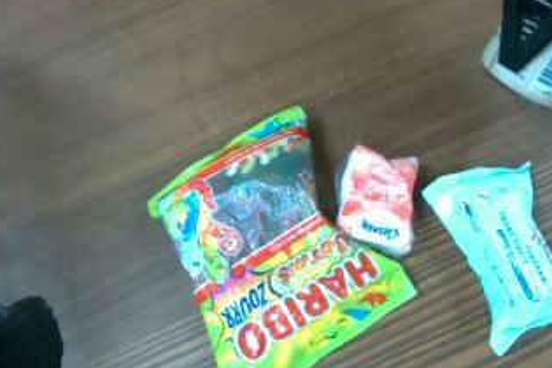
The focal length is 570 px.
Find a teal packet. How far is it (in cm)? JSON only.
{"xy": [481, 197], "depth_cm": 40.3}
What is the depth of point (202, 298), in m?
0.386
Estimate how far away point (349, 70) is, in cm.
49.0
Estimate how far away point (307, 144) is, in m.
0.429
